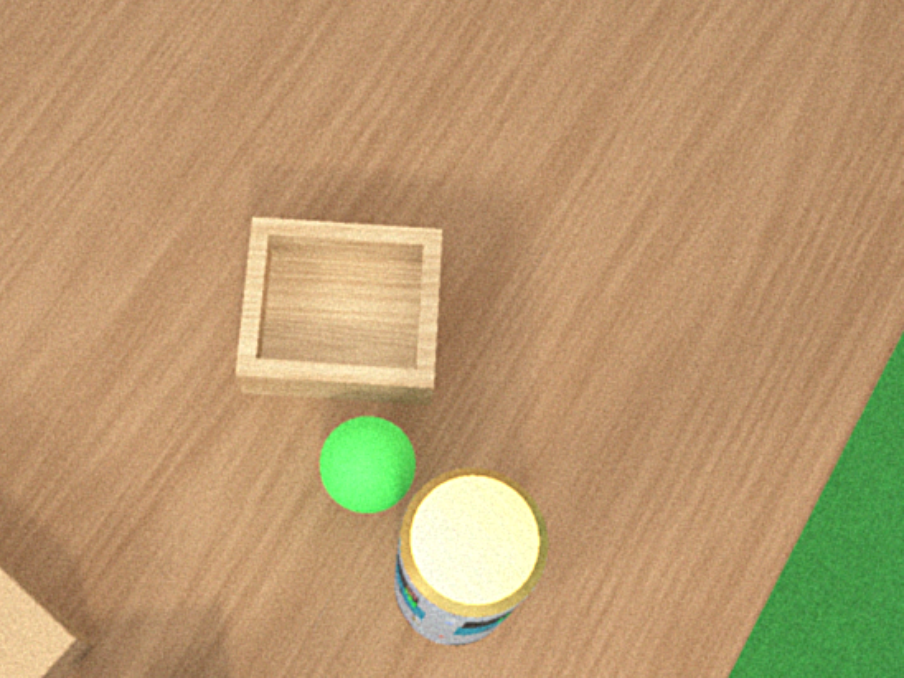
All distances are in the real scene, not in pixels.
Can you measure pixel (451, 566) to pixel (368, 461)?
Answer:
11.1 centimetres
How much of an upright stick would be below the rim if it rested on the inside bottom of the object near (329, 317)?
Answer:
2.3 centimetres
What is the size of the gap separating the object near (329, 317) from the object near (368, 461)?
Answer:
1.3 centimetres
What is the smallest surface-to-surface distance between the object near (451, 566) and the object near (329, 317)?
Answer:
5.6 centimetres
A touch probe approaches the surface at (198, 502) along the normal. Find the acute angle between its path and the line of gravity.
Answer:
0°
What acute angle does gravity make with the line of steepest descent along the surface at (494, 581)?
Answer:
90°
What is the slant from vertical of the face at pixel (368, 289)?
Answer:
90°
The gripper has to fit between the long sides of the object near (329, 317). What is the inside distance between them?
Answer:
6.0 centimetres
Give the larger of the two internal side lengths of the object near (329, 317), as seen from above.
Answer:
7.2 centimetres
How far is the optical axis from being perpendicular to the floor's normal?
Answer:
73°
